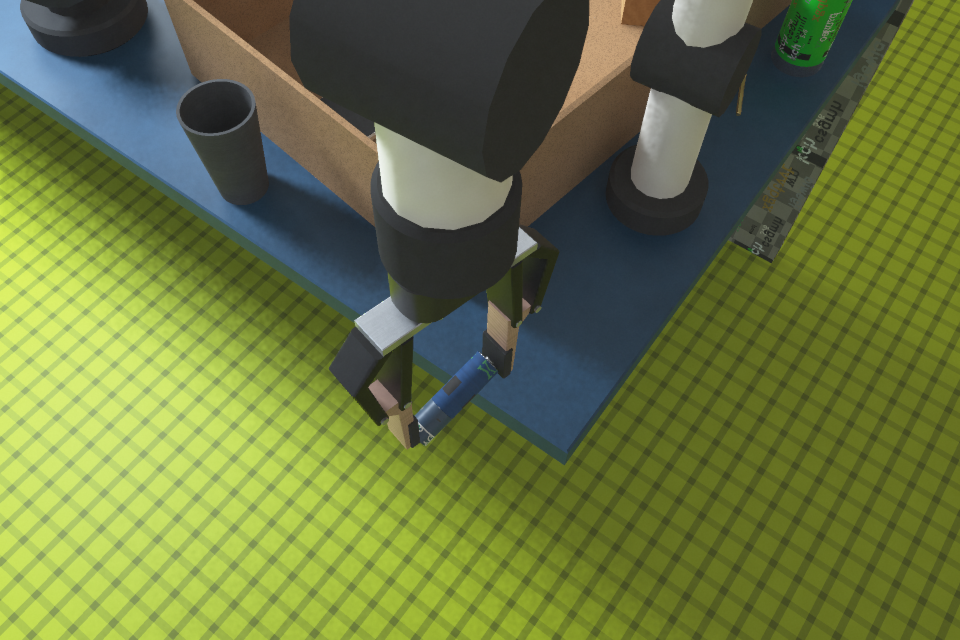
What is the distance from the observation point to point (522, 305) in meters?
0.466

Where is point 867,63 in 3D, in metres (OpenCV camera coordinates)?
(0.522, -0.346, 1.128)

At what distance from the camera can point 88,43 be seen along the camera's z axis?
2.970ft

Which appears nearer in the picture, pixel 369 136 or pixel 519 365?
pixel 519 365

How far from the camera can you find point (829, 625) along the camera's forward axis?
1198 mm

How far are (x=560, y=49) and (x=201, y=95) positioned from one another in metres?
0.560

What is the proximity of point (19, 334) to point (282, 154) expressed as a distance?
846 mm

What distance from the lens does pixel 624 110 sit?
2.647 ft

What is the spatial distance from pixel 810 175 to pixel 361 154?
0.871 meters

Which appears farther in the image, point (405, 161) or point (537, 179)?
point (537, 179)

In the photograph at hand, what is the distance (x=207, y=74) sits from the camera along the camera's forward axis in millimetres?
874

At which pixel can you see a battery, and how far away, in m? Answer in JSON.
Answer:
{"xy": [454, 396], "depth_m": 0.510}

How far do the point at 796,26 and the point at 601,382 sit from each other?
44.8 cm

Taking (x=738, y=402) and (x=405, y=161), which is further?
(x=738, y=402)

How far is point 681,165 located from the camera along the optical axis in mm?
744

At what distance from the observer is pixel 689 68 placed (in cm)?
64.2

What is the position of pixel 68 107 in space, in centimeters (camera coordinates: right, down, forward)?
(-43.4, -22.4, 88.3)

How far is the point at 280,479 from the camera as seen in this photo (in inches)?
51.29
